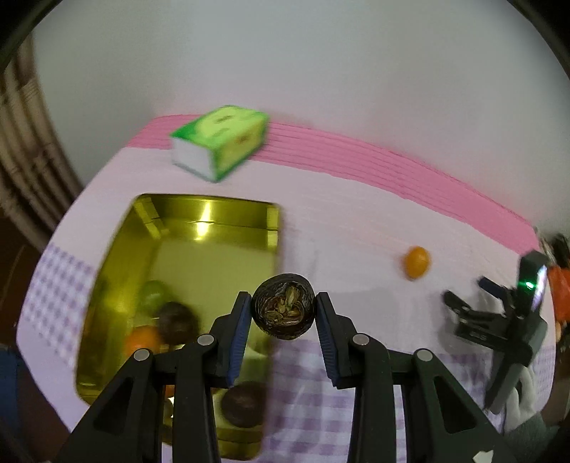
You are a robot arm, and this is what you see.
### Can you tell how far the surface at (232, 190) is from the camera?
0.297 m

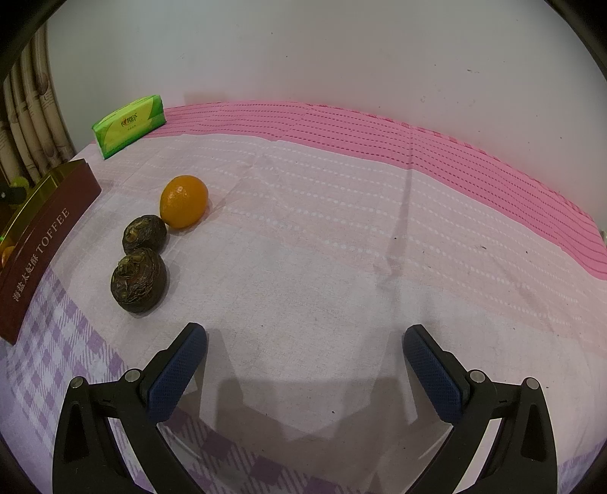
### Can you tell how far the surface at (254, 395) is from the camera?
0.095 m

